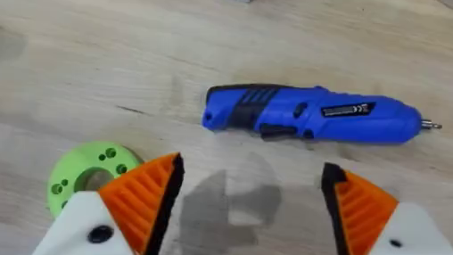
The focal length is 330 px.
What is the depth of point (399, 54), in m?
0.351
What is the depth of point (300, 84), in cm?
34.3
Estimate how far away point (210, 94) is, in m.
0.305
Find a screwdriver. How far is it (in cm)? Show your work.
Location: (315, 112)
Opposite edges: (204, 107), (423, 119)
Apparent size = sqrt((423 - 204)^2 + (119 - 107)^2) = 219 px
Actual size: about 19.9 cm
Depth = focal length * actual size / apparent size = 330 * 19.9 / 219 = 30.0 cm
